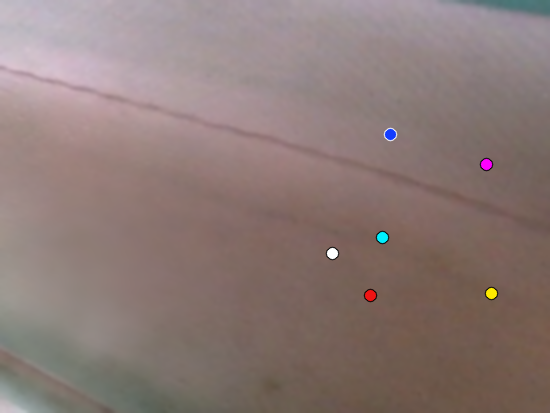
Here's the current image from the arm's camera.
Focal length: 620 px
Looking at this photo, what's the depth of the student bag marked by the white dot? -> About 11 cm
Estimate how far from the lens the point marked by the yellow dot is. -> About 10 cm
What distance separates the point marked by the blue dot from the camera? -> About 11 cm
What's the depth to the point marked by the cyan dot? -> About 11 cm
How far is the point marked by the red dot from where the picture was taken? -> About 10 cm
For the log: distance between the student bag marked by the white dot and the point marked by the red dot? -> About 1 cm
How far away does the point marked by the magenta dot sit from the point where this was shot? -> About 11 cm
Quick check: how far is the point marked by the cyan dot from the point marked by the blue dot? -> About 2 cm
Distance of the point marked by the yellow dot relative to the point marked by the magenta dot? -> About 2 cm
